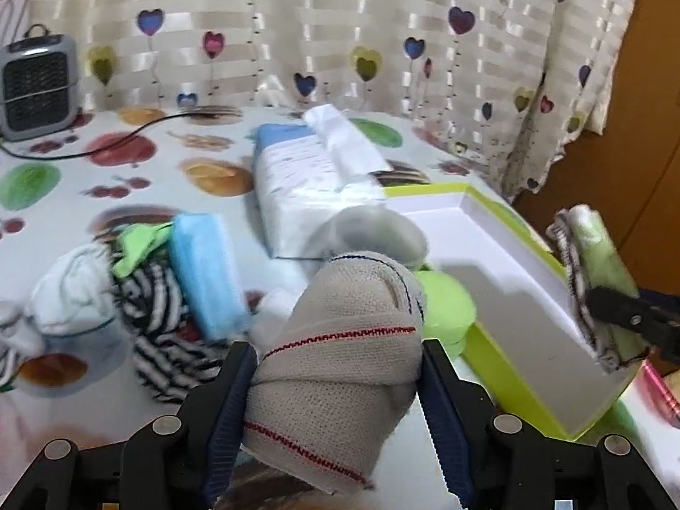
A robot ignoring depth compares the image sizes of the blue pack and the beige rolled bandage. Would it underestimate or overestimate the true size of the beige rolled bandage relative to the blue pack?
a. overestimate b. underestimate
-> a. overestimate
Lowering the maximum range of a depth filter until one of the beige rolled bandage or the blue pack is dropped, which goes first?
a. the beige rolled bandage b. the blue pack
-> b. the blue pack
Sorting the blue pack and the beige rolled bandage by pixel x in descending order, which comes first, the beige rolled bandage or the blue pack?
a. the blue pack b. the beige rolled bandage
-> b. the beige rolled bandage
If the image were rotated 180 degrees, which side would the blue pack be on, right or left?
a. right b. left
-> a. right
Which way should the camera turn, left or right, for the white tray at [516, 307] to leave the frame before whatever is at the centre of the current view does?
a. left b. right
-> a. left
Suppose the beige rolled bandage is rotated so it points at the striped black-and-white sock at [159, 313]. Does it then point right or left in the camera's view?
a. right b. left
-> b. left
